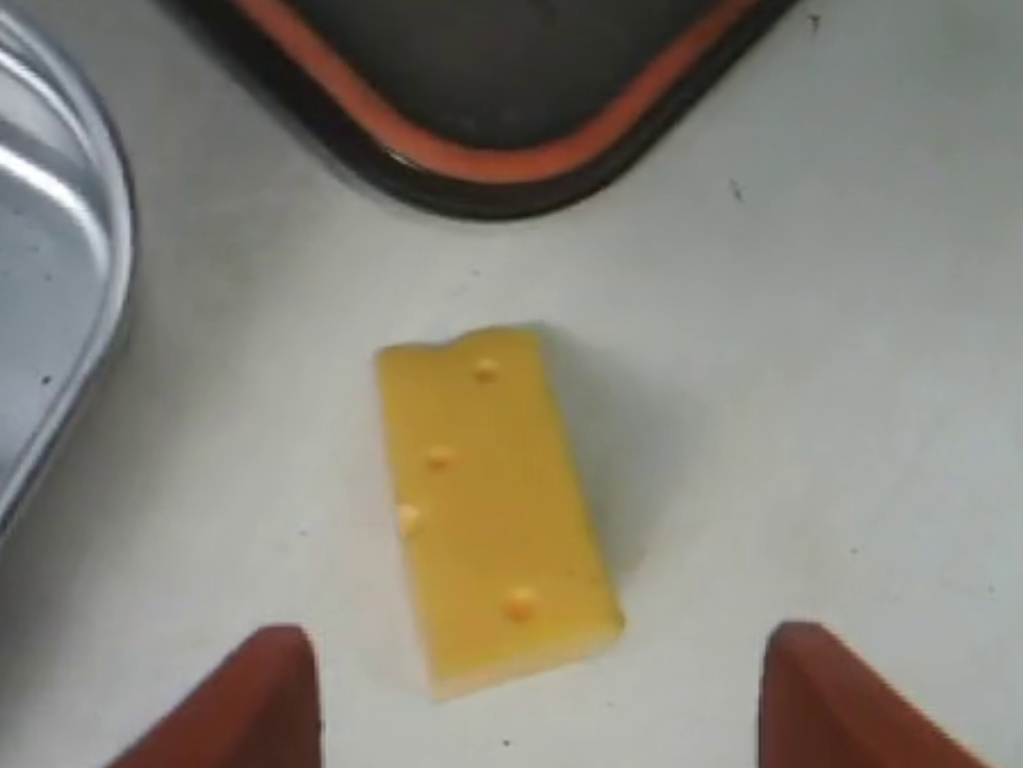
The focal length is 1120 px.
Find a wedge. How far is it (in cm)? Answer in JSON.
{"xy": [493, 507], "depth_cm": 19.2}
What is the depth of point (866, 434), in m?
0.238
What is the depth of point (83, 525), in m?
0.213
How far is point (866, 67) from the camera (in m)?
0.239
